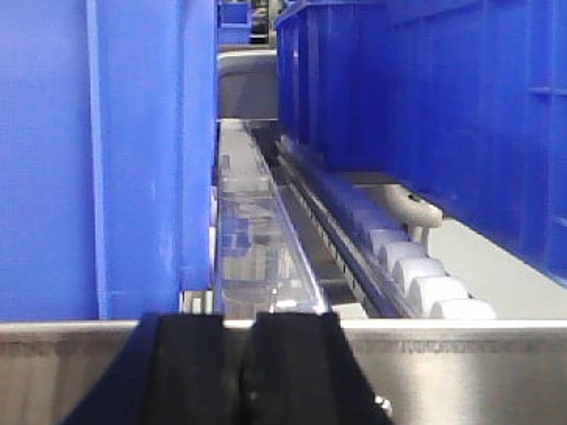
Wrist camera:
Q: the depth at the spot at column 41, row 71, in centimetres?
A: The spot at column 41, row 71 is at a depth of 24.5 cm.
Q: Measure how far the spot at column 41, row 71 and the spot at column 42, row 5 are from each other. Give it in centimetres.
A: The spot at column 42, row 5 lies at a distance from the spot at column 41, row 71 of about 2.2 cm.
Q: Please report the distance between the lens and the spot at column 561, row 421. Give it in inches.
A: The spot at column 561, row 421 is at a depth of 10.6 in.
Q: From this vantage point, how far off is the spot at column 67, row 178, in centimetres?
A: The estimated depth of the spot at column 67, row 178 from the camera is 25.3 cm.
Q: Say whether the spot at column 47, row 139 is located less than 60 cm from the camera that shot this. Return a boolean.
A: true
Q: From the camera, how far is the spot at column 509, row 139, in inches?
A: The spot at column 509, row 139 sits 15.0 in from the camera.
